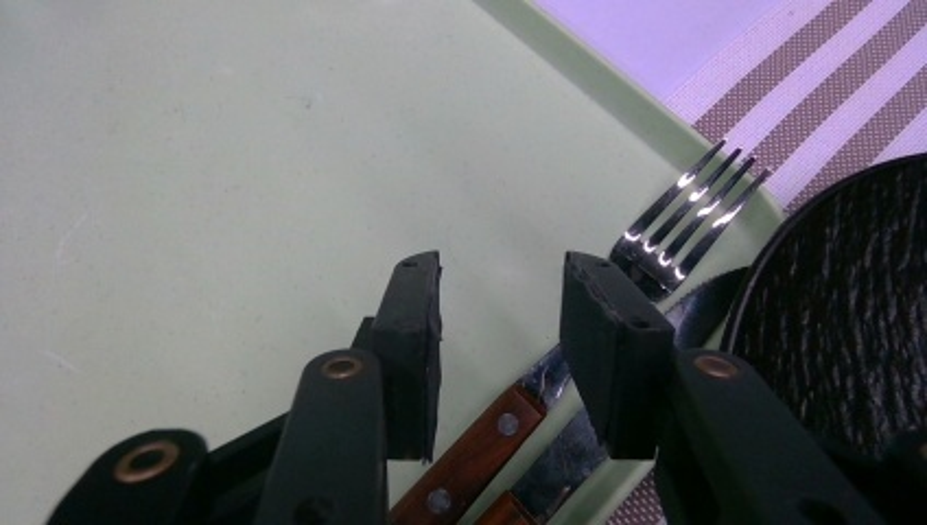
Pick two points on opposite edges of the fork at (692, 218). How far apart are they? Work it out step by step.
Actual size ≈ 2.2 cm
Endpoints: (665, 192), (714, 239)
Size in the image = √((714 - 665)² + (239 - 192)²) = 68 px
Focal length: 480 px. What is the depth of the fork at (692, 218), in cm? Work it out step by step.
Distance from the camera = focal length × actual size / size in the image = 480 × 2.2 / 68 = 15.5 cm
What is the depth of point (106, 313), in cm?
15.1
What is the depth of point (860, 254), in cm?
14.4
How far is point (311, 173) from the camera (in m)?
0.170
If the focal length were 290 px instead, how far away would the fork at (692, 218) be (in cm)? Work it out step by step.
Distance from the camera = focal length × actual size / size in the image = 290 × 2.2 / 68 = 9.4 cm
